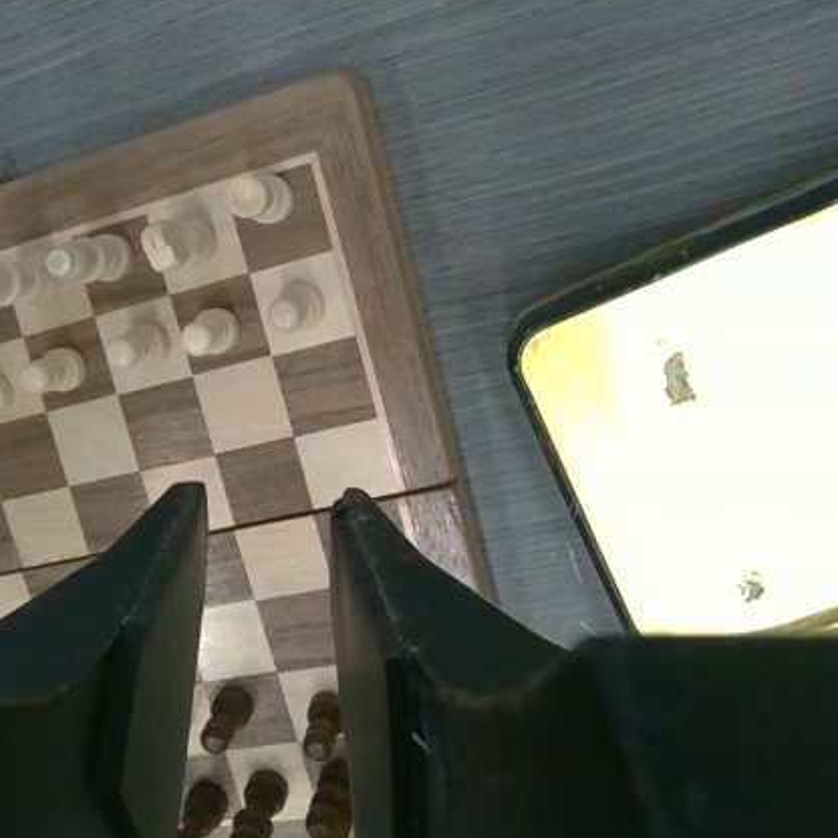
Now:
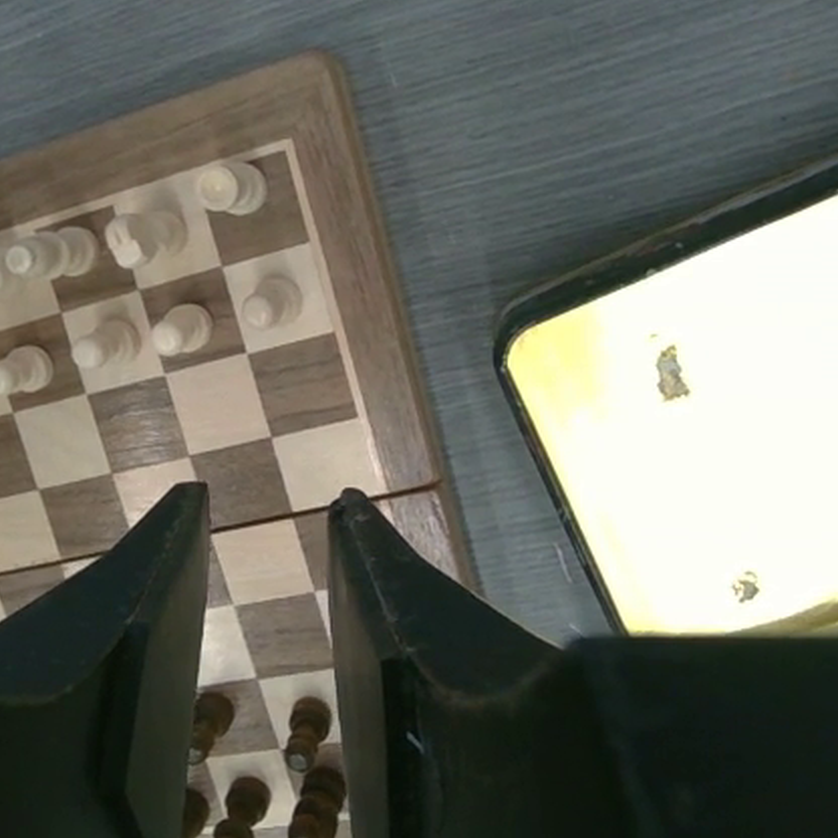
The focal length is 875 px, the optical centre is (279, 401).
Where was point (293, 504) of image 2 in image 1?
[313, 501]
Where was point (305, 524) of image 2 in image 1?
[321, 522]
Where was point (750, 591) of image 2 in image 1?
[756, 591]
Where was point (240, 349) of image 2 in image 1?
[265, 352]
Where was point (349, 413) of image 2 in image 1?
[369, 414]
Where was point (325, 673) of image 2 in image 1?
[334, 670]
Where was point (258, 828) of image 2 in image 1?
[276, 820]
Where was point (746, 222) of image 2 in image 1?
[748, 231]
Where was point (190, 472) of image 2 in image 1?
[214, 470]
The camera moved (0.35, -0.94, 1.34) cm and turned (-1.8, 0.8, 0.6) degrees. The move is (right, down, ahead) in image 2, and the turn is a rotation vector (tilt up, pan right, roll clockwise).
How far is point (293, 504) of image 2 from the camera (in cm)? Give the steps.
Match in image 1: (313, 501)
Lens distortion: small
Without the rotation = (313, 501) rotated by (1.8, -0.8, -0.6) degrees = (302, 473)
Shift in y = 473 - 504 = -31 px
Pixels from centre = 473 - 401 = 72 px
Depth = (focal length * move down - pixels from centre * move ahead) / shift = (875 * (-0.94) - 72 * 1.34) / (-31) = (-822.5 - 96.48) / (-31) = -918.98 / (-31) = 29.6 cm
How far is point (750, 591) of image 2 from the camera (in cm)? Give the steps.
Match in image 1: (756, 591)
Lens distortion: small
Without the rotation = (756, 591) rotated by (1.8, -0.8, -0.6) degrees = (739, 556)
Shift in y = 556 - 591 = -35 px
Pixels from centre = 556 - 401 = 155 px
Depth = (focal length * move down - pixels from centre * move ahead) / shift = (875 * (-0.94) - 155 * 1.34) / (-35) = (-822.5 - 207.7) / (-35) = -1030.2 / (-35) = 29.4 cm
